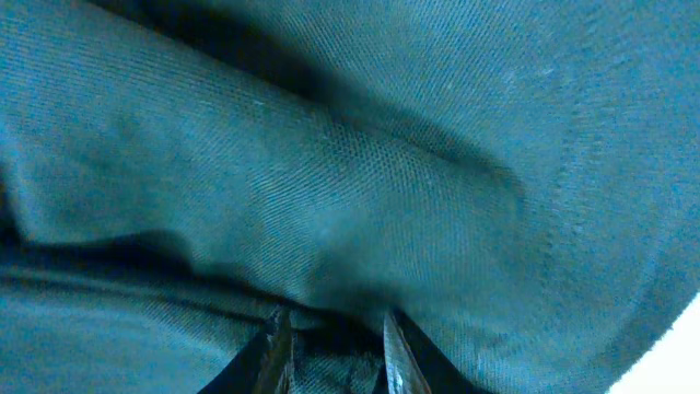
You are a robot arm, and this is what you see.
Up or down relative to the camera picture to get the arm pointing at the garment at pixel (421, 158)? Up
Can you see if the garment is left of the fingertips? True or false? False
